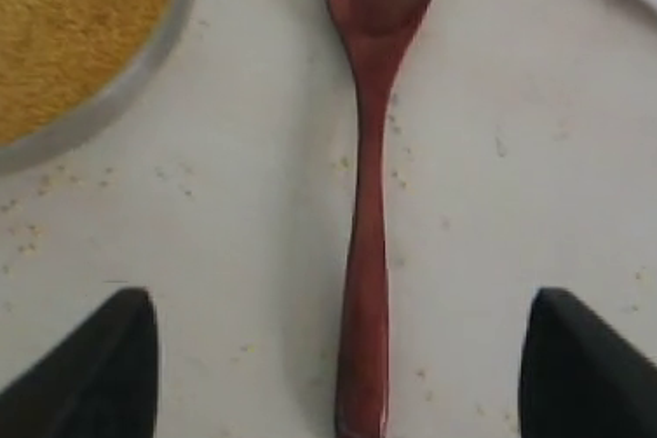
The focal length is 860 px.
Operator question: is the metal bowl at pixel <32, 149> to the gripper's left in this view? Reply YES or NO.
YES
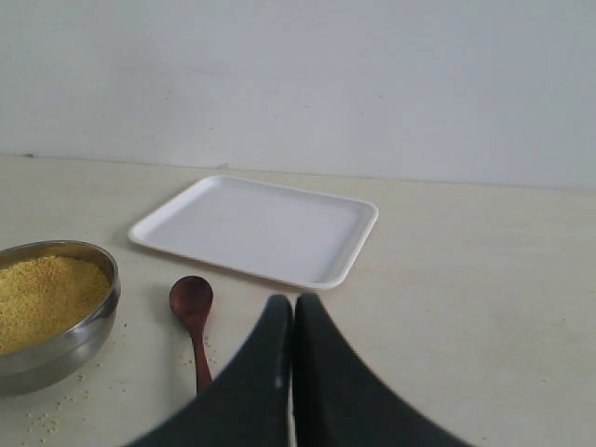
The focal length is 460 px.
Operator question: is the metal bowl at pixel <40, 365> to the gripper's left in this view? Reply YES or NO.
YES
